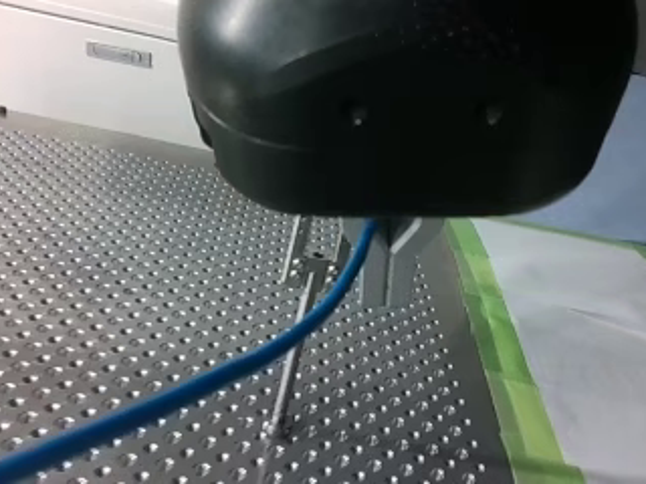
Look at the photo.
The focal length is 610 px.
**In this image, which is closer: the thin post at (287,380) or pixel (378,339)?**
thin post at (287,380)

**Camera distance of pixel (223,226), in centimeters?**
60.0

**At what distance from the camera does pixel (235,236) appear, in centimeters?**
58.6

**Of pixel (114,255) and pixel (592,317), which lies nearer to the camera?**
pixel (114,255)

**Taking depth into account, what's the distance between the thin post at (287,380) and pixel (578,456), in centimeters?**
21.3

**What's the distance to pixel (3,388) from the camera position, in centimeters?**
36.3

